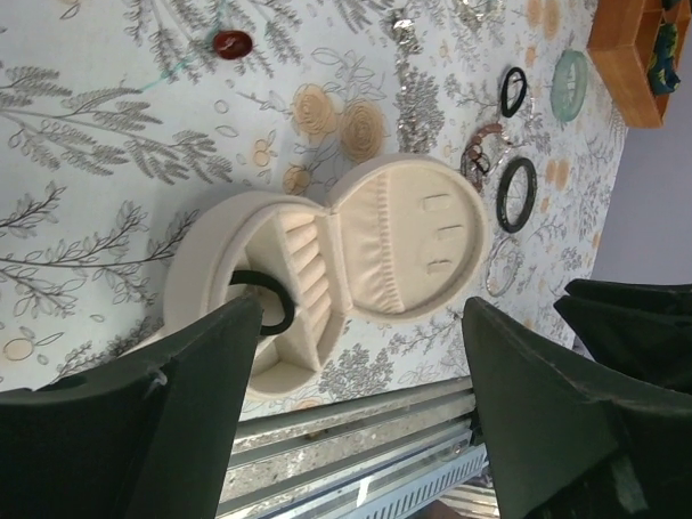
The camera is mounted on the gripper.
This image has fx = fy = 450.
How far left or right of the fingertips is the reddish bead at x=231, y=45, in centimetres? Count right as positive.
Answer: -5.6
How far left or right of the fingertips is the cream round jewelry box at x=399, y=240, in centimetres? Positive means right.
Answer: 2.3
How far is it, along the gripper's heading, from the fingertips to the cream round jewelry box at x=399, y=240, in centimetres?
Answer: 8.7
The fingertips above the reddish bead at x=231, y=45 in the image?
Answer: no
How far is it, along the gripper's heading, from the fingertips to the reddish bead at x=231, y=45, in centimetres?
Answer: 11.5
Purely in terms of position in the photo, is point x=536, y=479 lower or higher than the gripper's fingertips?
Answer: lower
